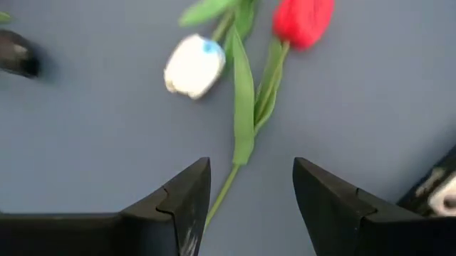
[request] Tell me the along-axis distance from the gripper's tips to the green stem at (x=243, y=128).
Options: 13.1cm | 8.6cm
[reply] 8.6cm
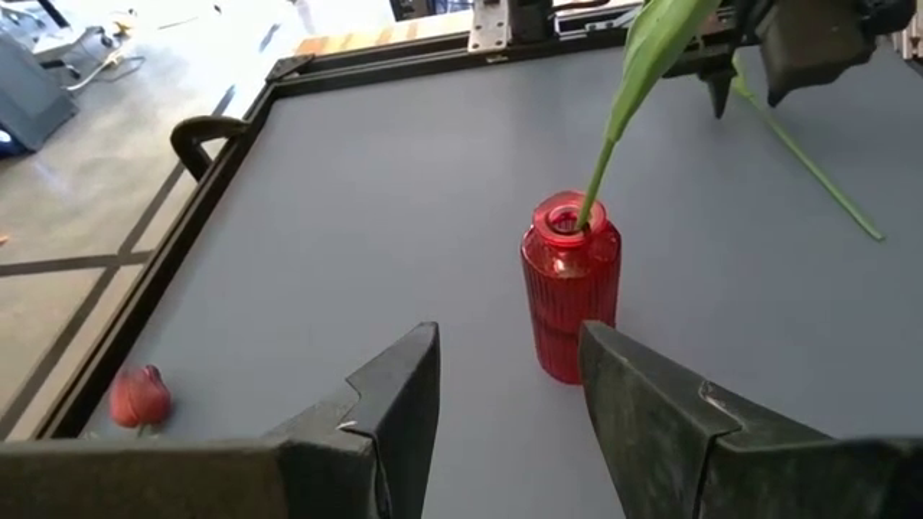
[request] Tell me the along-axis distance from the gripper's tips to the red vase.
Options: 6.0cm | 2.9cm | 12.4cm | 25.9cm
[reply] 12.4cm
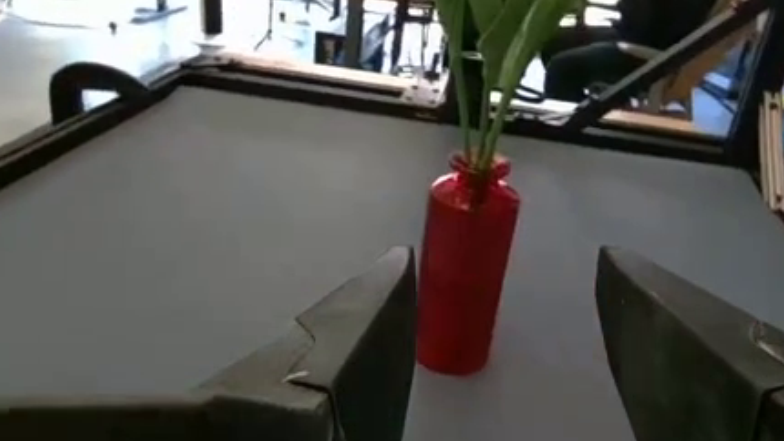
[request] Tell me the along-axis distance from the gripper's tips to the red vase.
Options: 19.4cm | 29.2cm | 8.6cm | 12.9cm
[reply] 19.4cm
